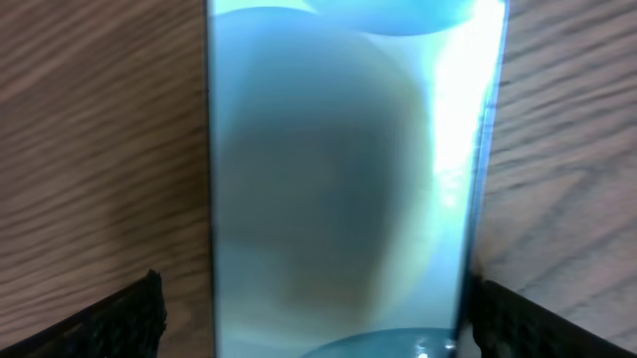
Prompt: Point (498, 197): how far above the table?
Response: About 0.0 cm

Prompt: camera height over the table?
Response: About 9.6 cm

